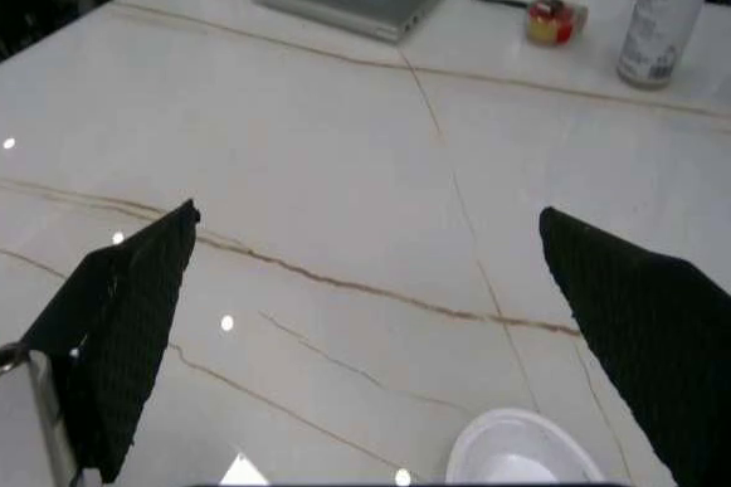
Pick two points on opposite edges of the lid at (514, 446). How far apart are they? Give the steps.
Actual size ~ 7.8 cm
Edges: (453, 446), (580, 446)
Size in pixels = 580 - 453 = 127 px
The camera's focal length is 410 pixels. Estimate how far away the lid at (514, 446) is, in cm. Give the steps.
Distance = focal length * actual size / size in pixels = 410 * 7.8 / 127 = 25.2 cm
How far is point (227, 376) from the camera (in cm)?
31.2
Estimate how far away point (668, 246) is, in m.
0.33
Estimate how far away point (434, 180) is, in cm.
40.6
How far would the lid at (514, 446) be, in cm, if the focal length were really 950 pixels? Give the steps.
Distance = focal length * actual size / size in pixels = 950 * 7.8 / 127 = 58.3 cm
